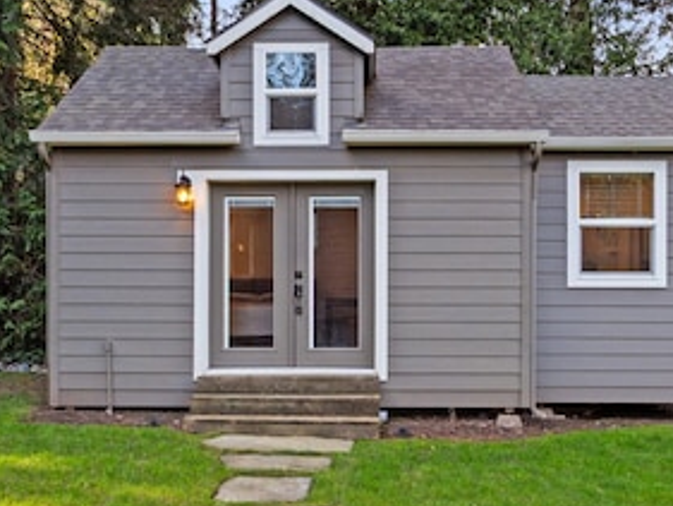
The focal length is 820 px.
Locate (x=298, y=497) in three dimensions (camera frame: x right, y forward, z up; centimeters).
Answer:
(-23, 503, -152)

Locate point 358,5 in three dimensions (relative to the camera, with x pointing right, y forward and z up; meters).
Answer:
(0.39, 14.30, 4.15)

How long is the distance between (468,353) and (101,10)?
9690 millimetres

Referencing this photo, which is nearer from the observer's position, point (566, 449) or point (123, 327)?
point (566, 449)

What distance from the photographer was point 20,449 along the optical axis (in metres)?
6.00

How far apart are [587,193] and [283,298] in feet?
10.5

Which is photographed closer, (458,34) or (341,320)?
(341,320)

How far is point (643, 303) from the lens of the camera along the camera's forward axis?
801 cm

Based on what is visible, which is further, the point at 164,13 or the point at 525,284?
the point at 164,13

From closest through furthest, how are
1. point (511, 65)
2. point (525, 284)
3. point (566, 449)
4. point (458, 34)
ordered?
point (566, 449) → point (525, 284) → point (511, 65) → point (458, 34)

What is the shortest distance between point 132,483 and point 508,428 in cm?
366

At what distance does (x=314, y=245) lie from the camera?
7.93 m

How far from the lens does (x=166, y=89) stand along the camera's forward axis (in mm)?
8767

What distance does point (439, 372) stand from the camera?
25.5 ft

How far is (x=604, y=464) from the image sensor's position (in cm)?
576

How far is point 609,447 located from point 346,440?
2141mm

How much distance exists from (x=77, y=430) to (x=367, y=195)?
132 inches

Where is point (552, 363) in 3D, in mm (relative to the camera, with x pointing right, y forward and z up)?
(2147, 8032, -1104)

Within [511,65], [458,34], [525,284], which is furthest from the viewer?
[458,34]

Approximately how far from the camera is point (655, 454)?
6.04 m

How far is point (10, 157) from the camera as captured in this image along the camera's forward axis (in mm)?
11689

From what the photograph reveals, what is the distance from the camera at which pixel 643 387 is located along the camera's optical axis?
314 inches

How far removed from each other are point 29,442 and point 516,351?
4.31 metres
